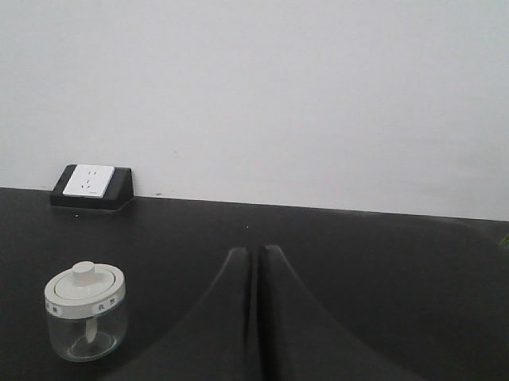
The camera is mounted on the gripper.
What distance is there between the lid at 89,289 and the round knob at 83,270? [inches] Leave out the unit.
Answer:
0.8
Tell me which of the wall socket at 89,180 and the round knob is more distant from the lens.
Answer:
wall socket
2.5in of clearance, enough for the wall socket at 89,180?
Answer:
no
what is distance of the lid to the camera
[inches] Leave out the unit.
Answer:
16.3
